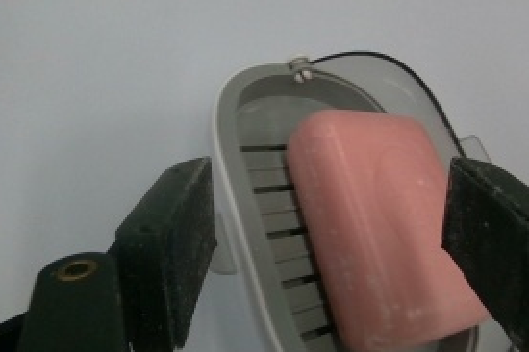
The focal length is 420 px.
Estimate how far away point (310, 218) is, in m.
0.136
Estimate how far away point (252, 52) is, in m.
0.225
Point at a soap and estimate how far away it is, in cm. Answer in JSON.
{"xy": [368, 172], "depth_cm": 13.0}
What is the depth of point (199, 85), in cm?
21.4
